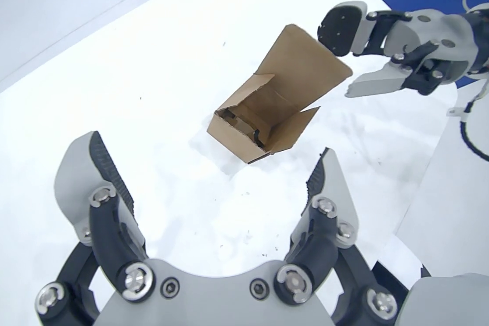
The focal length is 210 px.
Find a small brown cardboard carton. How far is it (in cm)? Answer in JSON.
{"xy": [261, 121], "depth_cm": 34.6}
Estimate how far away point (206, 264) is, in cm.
28.5
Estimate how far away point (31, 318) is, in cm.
23.1
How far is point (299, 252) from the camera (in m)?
0.071
